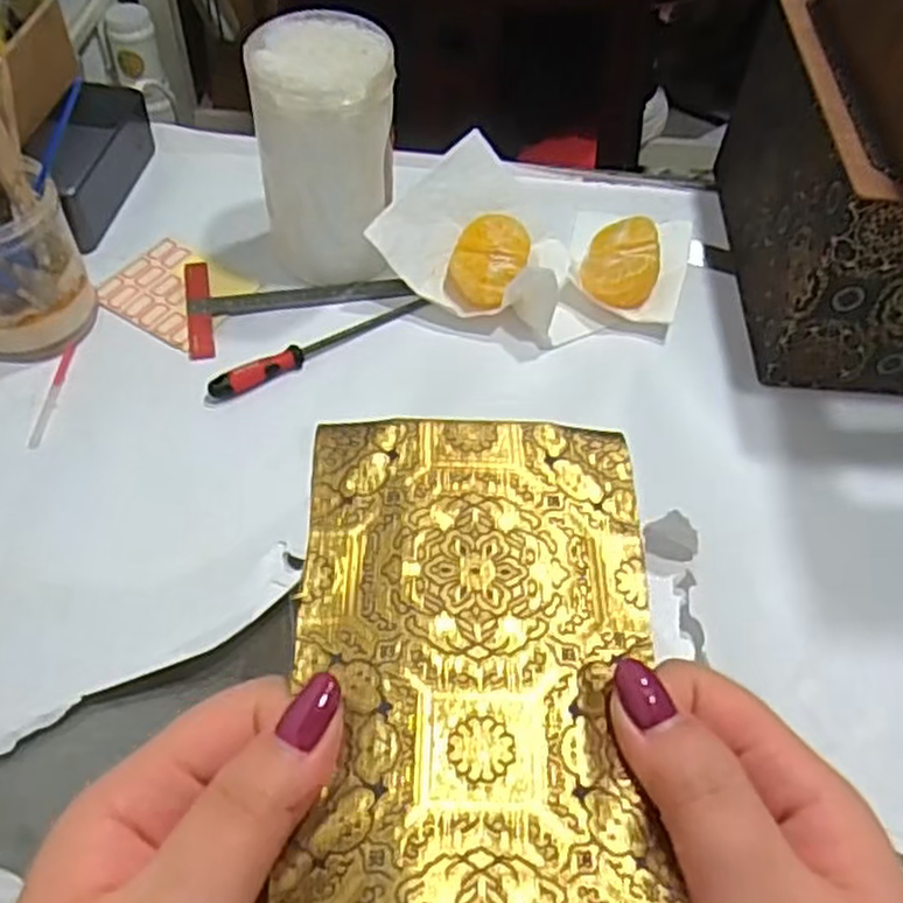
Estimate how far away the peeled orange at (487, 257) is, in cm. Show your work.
Edges: (513, 216), (461, 304)
Real size ~ 6.8 cm
Size in the image = sqrt((513 - 461)**2 + (304 - 216)**2) = 102 px
Focal length ~ 850 px
Depth = focal length * real size / size in the image = 850 * 6.8 / 102 = 56.7 cm
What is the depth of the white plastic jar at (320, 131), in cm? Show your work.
Edges: (311, 10), (351, 282)
Real size ~ 17.3 cm
Size in the image = sqrt((351 - 311)**2 + (282 - 10)**2) = 275 px
Depth = focal length * real size / size in the image = 850 * 17.3 / 275 = 53.5 cm
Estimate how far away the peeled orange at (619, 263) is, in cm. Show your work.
Edges: (627, 217), (627, 311)
Real size ~ 6.2 cm
Size in the image = 311 - 217 = 94 px
Depth = focal length * real size / size in the image = 850 * 6.2 / 94 = 56.1 cm
